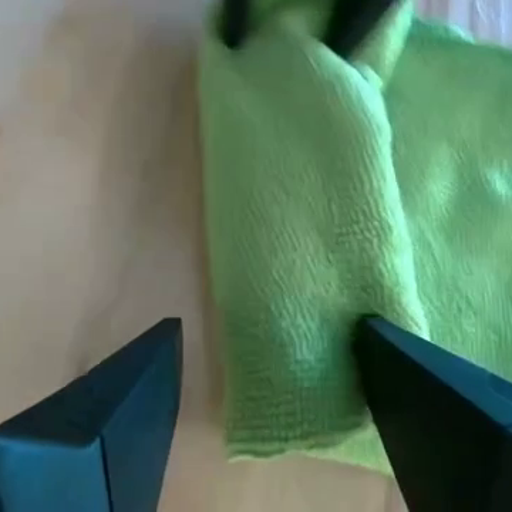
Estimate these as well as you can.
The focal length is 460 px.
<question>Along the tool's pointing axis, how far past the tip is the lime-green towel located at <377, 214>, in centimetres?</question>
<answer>1.0 centimetres</answer>
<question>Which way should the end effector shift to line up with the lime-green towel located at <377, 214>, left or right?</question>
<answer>right</answer>
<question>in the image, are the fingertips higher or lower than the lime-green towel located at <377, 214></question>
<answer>lower</answer>
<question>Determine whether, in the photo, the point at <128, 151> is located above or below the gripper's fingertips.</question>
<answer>above</answer>
